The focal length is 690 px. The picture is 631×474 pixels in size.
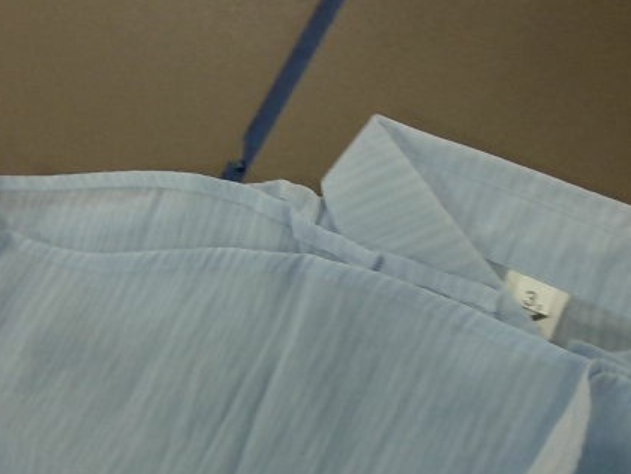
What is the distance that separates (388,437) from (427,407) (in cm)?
2.1

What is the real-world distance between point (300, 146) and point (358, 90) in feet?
0.113

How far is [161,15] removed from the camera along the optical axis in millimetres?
331

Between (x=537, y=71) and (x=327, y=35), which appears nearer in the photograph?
(x=537, y=71)

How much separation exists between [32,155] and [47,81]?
3.6cm

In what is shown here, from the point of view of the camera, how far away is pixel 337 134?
0.298 meters

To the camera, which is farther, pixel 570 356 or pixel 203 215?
pixel 203 215

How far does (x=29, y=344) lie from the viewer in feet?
1.088

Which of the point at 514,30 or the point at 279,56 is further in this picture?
the point at 279,56

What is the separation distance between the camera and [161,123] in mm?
325

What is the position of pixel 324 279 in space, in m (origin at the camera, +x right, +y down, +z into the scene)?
(0.004, 0.018, 0.292)

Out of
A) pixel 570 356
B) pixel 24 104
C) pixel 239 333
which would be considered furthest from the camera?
pixel 24 104

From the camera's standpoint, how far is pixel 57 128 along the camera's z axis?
0.342 metres

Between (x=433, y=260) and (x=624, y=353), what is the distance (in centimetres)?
8.2

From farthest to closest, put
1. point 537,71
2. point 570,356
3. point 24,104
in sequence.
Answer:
point 24,104 → point 537,71 → point 570,356

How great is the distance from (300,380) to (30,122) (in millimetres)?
182

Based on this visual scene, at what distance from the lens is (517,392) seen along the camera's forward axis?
25.9cm

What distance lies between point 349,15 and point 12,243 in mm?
190

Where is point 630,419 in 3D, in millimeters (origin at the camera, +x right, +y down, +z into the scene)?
(120, 69, 253)

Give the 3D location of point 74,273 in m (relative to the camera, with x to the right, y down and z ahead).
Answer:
(-0.111, 0.017, 0.329)

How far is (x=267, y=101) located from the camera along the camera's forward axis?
310 millimetres

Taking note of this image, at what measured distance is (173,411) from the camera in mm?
306

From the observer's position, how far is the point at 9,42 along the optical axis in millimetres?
355
